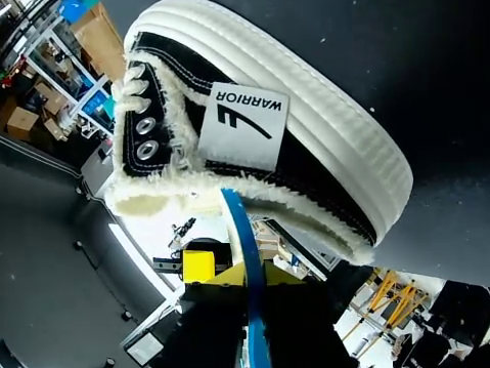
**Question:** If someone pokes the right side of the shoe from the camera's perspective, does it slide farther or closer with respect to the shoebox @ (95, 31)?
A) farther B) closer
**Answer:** B) closer

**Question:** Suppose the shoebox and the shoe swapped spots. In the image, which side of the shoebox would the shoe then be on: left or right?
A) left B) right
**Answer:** A) left

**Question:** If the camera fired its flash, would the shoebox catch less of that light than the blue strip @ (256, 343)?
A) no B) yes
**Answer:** B) yes

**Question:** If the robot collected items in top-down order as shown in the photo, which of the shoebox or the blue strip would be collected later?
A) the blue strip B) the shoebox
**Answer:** A) the blue strip

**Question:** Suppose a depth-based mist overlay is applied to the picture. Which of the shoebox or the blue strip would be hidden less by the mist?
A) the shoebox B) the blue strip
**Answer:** B) the blue strip

